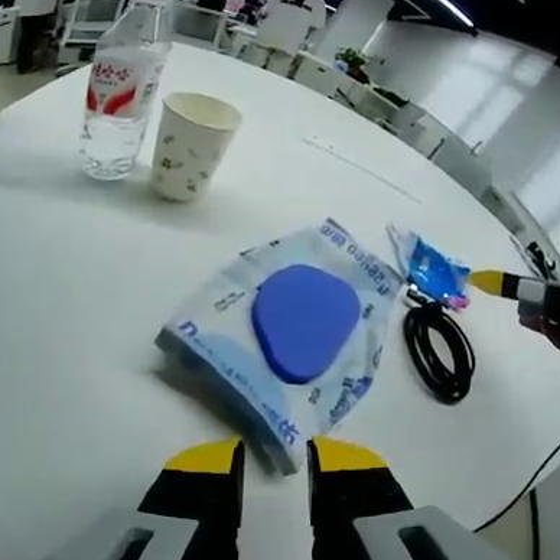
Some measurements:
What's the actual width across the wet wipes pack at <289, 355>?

13.3 centimetres.

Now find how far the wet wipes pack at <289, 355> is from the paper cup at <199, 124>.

17.0 centimetres.

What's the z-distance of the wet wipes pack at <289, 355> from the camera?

19.5 centimetres.

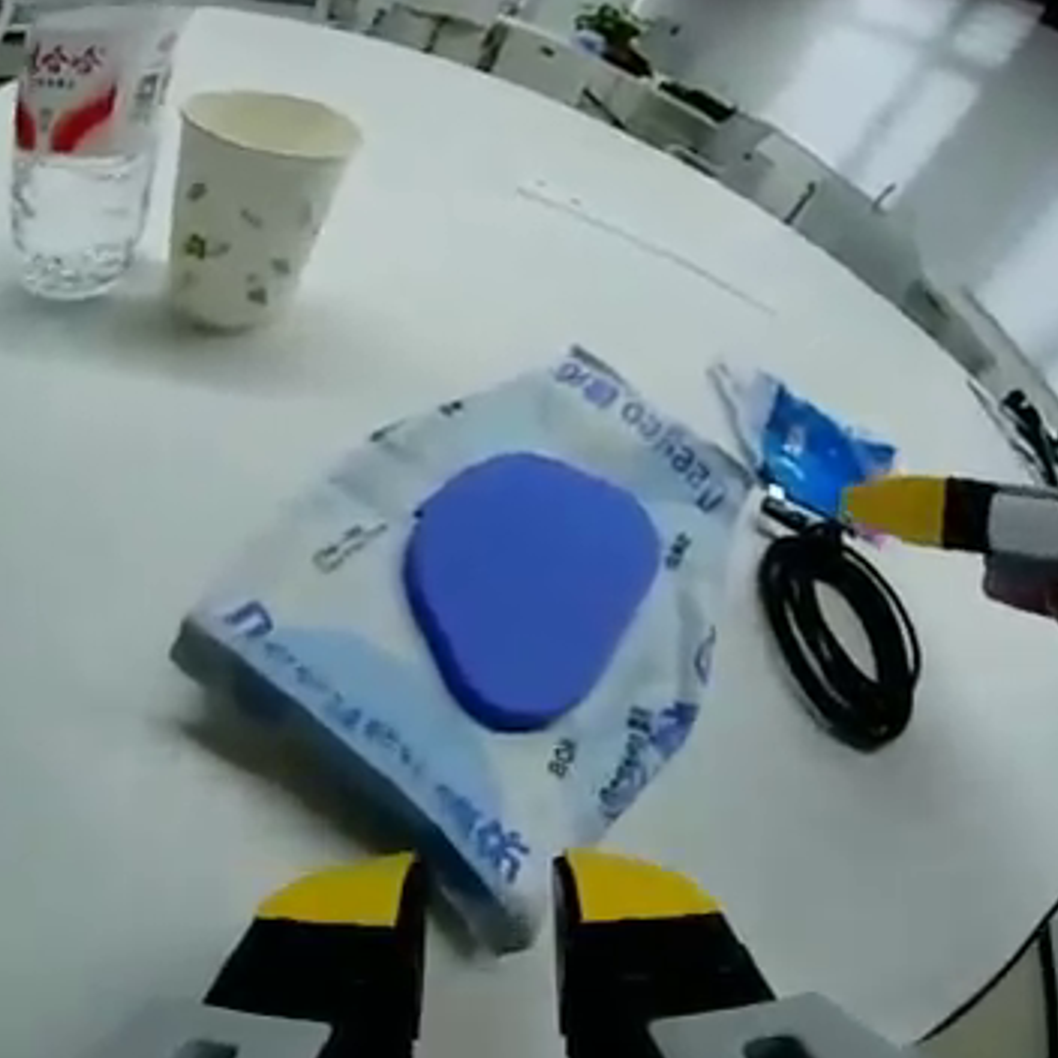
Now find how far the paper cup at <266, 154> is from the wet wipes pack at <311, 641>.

14.5 centimetres.

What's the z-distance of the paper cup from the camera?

15.2 centimetres.

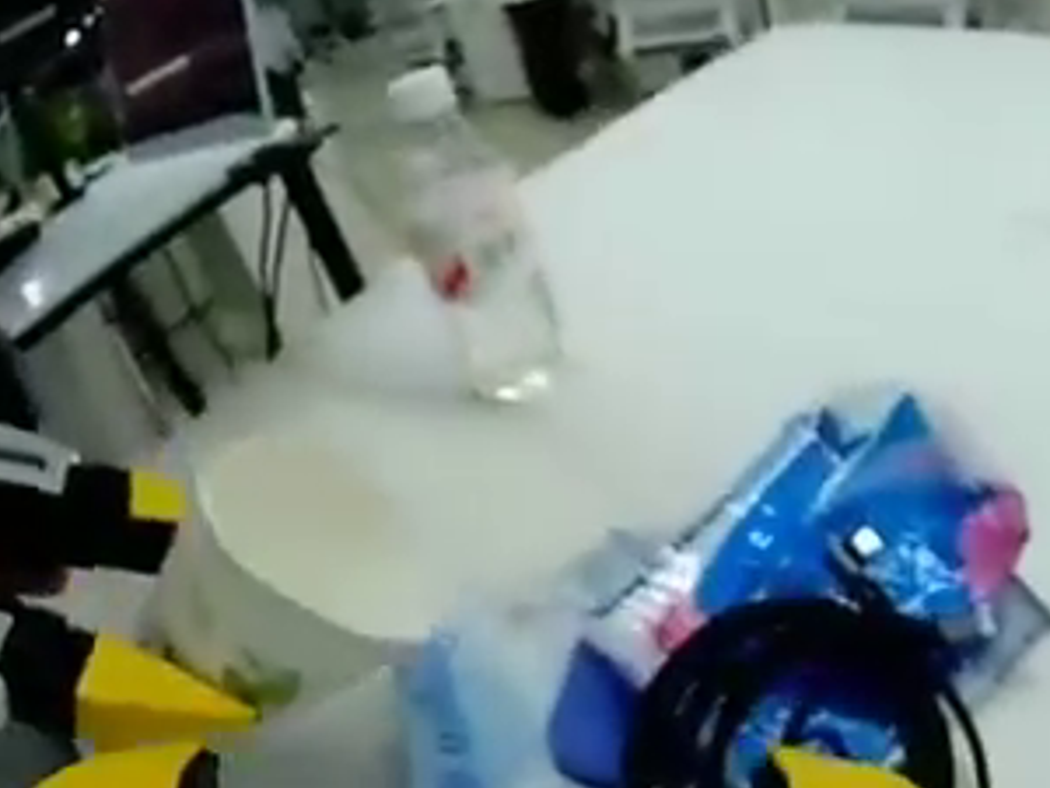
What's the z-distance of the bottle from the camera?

34.4 centimetres.

